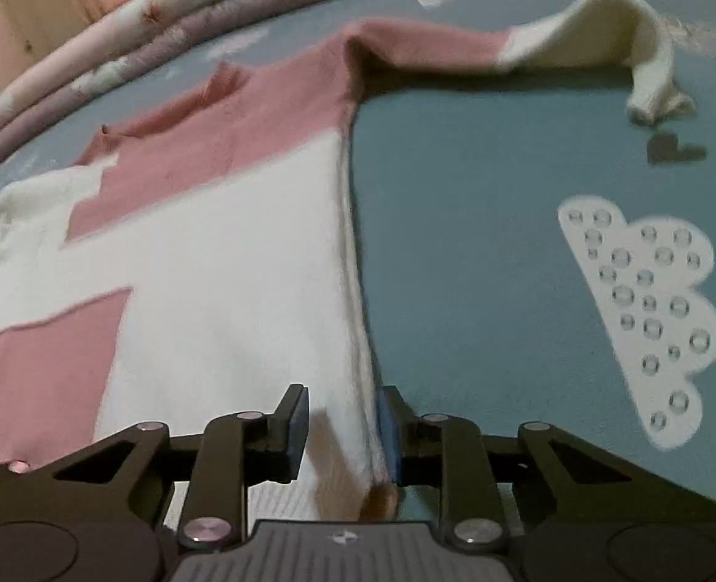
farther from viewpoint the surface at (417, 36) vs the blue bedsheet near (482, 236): The surface at (417, 36)
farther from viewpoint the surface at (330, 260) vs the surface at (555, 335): The surface at (330, 260)
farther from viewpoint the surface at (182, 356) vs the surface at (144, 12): The surface at (144, 12)
